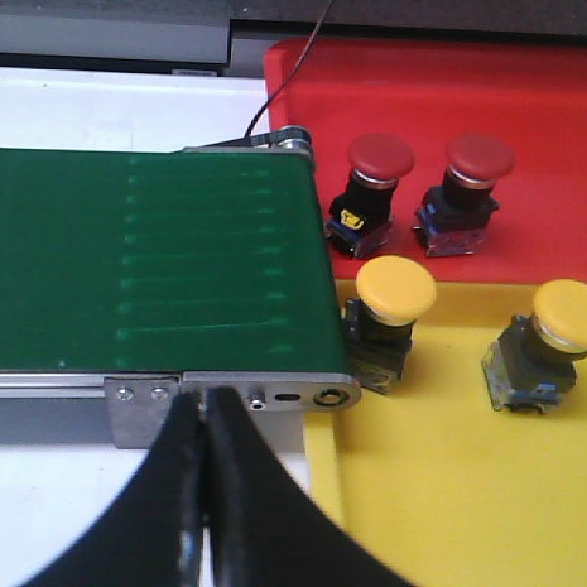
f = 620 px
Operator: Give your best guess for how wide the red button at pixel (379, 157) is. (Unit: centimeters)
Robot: roughly 3.6 cm
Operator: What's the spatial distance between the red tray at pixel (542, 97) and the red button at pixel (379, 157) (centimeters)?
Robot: The distance is about 26.7 cm.
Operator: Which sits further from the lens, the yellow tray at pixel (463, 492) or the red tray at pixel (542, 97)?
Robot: The red tray is deeper.
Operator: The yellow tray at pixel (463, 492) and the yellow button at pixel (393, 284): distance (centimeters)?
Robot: About 11.1 cm, straight-line.
